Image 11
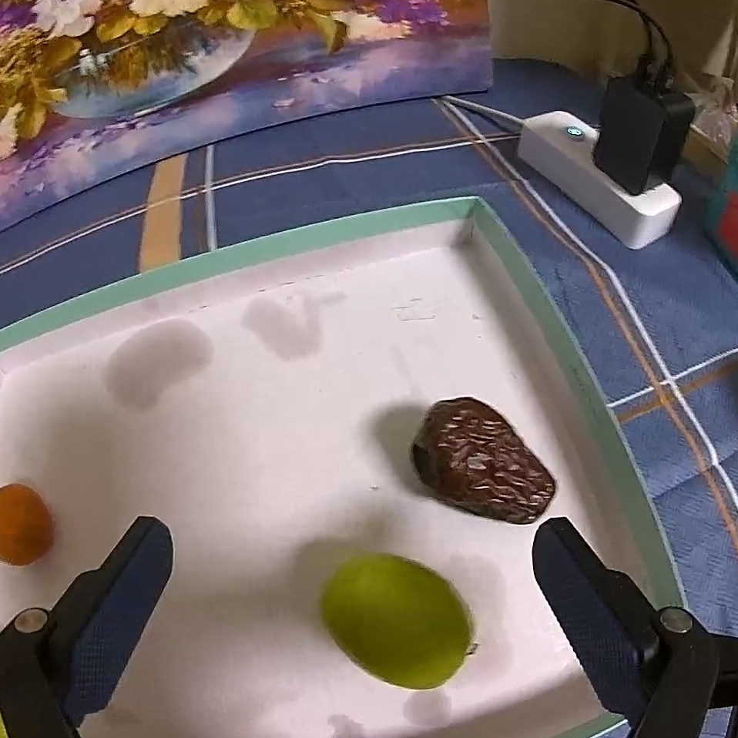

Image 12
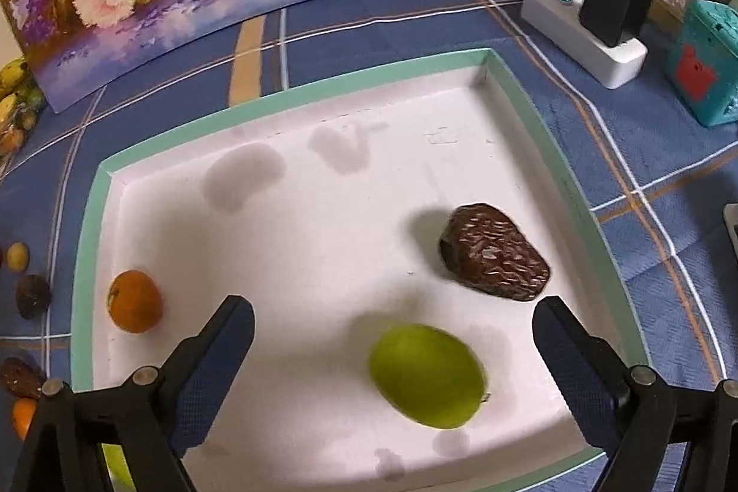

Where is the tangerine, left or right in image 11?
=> Left
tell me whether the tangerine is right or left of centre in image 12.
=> Left
